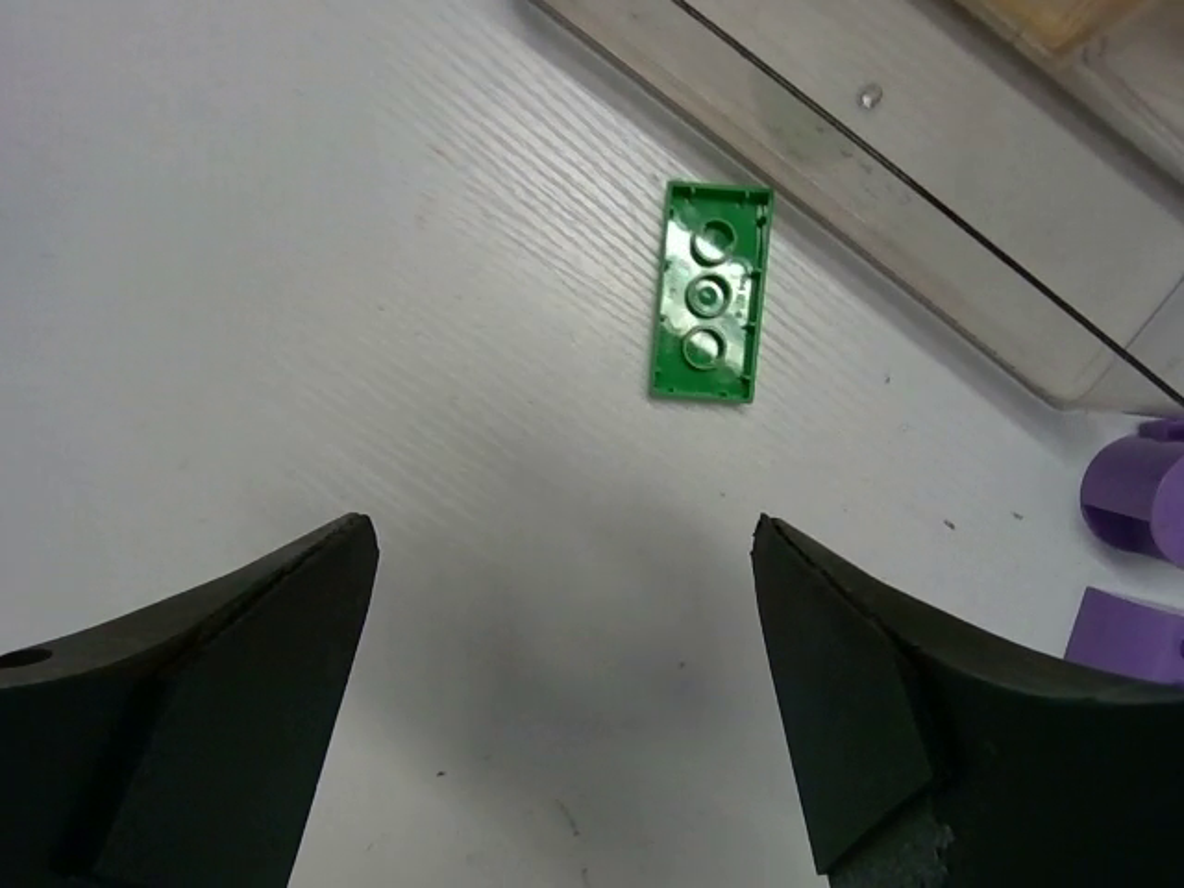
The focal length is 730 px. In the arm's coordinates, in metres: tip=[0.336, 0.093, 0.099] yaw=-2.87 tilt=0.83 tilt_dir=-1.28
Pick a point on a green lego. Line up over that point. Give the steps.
Green lego: pixel (707, 289)
Spot straight below the gripper: (579, 489)
Error right in the image ≈ 0.039 m
Error up in the image ≈ 0.063 m
Image right, in the arm's axes = (cos(yaw), sin(yaw)) = (cos(-2.87), sin(-2.87)) = (-0.963, -0.268)
Image up, in the arm's axes = (-sin(yaw), cos(yaw)) = (0.268, -0.963)
Move = error right · image right + error up · image up = 0.039 · (-0.963, -0.268) + 0.063 · (0.268, -0.963) = (-0.021, -0.071) m
Target = tip + move = (0.336, 0.093) + (-0.021, -0.071) = (0.315, 0.022) m
Distance to move = √((-0.021)² + (-0.071)²) = 0.074 m
Already lined up (within 0.02 m)? 0.074 ≥ 0.02, so no
